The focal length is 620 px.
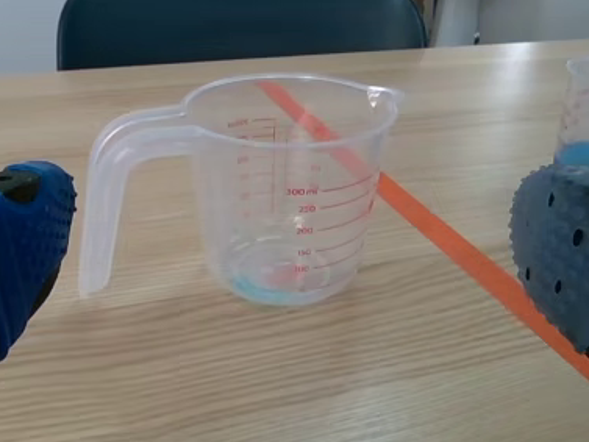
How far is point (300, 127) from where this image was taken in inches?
12.06

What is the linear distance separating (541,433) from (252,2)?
0.591 metres

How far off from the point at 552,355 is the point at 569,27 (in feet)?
8.032

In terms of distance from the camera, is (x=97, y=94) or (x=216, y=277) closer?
(x=216, y=277)

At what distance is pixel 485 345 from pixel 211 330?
11.7 cm

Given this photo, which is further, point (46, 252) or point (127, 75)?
point (127, 75)

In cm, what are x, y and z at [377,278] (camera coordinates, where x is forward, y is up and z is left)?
(31.0, -2.8, -4.0)

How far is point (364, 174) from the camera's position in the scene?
0.830 feet

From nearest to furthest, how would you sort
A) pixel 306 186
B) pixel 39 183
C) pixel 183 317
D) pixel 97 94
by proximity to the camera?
pixel 39 183 < pixel 306 186 < pixel 183 317 < pixel 97 94

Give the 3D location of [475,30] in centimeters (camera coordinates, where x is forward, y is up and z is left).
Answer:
(230.7, 70.5, -66.4)

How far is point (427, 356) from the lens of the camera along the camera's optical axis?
263 mm

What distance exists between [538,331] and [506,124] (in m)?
0.280

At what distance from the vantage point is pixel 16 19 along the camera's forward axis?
141.0 centimetres

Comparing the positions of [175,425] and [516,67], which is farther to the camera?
[516,67]

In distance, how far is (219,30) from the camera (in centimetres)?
69.4

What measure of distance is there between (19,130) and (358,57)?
0.387 meters

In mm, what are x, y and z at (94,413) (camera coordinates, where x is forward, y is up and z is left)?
(220, -70, 73)

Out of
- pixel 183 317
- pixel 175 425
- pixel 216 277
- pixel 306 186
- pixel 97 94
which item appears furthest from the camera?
pixel 97 94

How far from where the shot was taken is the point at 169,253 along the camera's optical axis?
317 mm

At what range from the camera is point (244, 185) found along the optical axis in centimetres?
24.0

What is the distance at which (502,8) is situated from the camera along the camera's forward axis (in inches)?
91.18

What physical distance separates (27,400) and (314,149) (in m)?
0.143

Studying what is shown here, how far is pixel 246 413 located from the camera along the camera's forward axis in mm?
228
